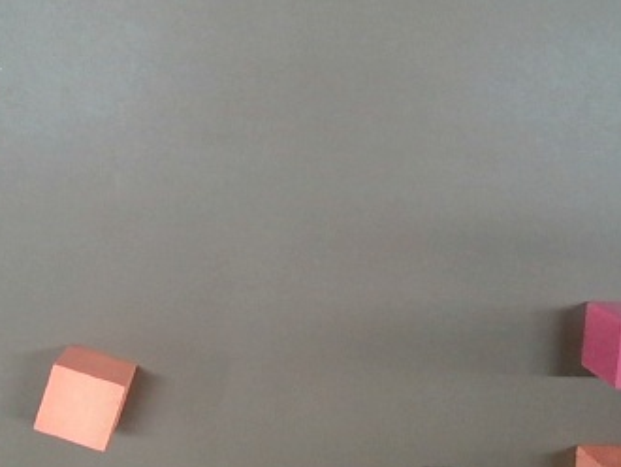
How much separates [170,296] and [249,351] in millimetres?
86

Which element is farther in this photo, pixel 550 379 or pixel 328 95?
pixel 550 379

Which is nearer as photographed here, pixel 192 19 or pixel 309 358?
pixel 192 19

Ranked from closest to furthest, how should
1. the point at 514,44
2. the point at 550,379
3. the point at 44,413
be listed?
the point at 44,413
the point at 514,44
the point at 550,379

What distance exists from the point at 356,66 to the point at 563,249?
0.24 metres

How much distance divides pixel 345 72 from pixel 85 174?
0.785 ft

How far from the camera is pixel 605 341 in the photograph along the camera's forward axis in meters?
0.63

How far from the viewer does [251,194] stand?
632mm

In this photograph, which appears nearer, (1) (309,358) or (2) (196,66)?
(2) (196,66)

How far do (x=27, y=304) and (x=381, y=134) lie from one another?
1.130ft

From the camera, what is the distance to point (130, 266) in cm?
63.2

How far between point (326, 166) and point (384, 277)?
11.1 centimetres

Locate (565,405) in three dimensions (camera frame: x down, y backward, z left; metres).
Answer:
(0.157, -0.683, -0.231)

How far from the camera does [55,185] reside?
617mm

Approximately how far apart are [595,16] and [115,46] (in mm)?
407

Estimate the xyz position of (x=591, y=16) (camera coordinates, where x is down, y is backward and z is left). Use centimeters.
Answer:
(-18.4, -63.5, -23.7)

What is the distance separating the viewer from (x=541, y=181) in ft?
2.14

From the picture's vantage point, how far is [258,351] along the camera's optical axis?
0.65 metres

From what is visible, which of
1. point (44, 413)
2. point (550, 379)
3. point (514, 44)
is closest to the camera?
point (44, 413)

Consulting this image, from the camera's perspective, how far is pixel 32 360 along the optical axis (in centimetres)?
63.7

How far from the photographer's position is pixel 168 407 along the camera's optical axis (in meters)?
0.65

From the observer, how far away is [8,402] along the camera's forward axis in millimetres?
640

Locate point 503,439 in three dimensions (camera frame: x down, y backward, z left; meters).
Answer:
(0.189, -0.683, -0.175)
